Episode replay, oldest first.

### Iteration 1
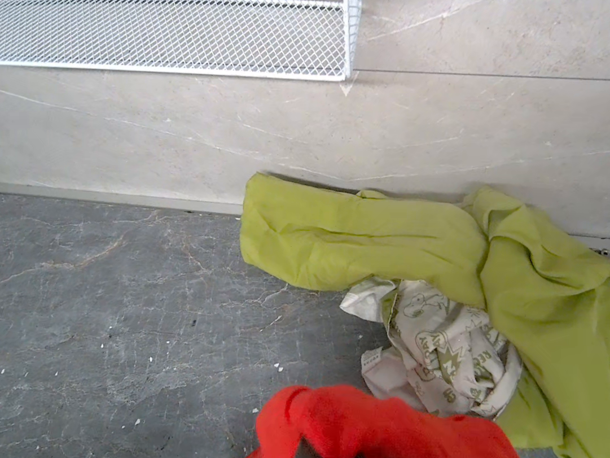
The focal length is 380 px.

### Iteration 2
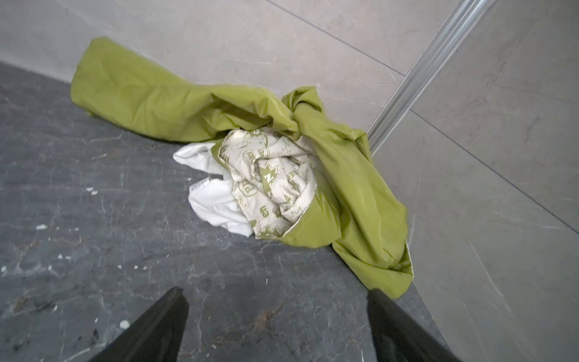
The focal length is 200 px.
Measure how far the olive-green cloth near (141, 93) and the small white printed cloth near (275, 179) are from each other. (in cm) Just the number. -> 22.6
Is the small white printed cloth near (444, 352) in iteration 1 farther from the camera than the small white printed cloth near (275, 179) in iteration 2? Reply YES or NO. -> YES.
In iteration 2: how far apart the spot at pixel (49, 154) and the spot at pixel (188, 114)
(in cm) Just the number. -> 16.7
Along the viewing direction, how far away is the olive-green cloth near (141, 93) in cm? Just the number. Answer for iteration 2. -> 29.0
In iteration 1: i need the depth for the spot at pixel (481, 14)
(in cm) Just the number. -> 36.1
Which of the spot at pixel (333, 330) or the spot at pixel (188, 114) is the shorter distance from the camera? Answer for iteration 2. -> spot at pixel (333, 330)
